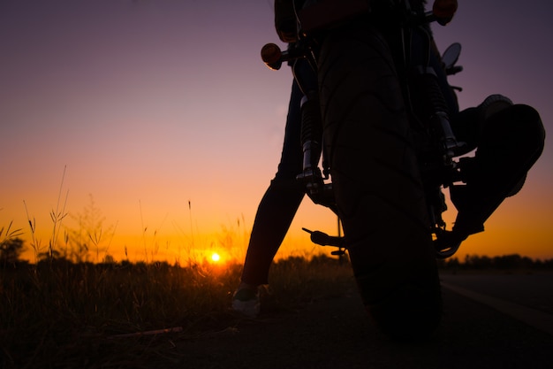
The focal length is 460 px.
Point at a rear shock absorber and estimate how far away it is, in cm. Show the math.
Location: (311, 132)
Endpoints: (311, 91), (311, 172)
Apparent size = 172 − 91 = 81 px
Real size ≈ 20.0 cm
Depth = focal length × real size ÷ apparent size = 460 × 20.0 ÷ 81 = 113.6 cm
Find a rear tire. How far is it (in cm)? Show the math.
Location: (379, 183)
Endpoints: (347, 26), (411, 337)
Apparent size = √((411 − 347)² + (337 − 26)²) = 318 px
Real size ≈ 58.1 cm
Depth = focal length × real size ÷ apparent size = 460 × 58.1 ÷ 318 = 84.0 cm
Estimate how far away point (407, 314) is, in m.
0.822
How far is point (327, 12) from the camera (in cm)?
92.6
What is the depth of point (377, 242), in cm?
82.1
